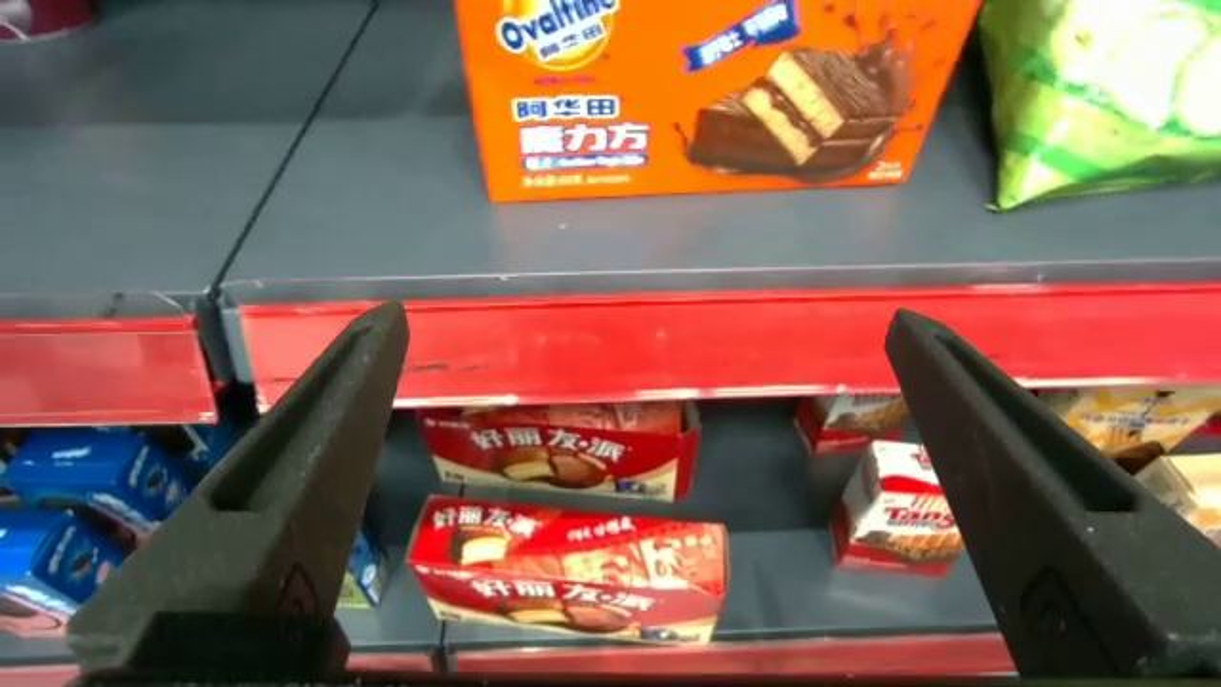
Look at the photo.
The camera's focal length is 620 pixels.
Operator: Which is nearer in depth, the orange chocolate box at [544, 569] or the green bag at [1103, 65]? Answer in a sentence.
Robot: Of the orange chocolate box at [544, 569] and the green bag at [1103, 65], the camera is closer to the green bag.
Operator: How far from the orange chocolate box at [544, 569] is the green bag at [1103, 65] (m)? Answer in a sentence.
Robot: Going straight from the green bag at [1103, 65] to the orange chocolate box at [544, 569] covers 0.441 m.
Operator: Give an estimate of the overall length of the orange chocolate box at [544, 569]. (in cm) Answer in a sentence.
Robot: From one end to the other, the orange chocolate box at [544, 569] is roughly 24.7 cm.
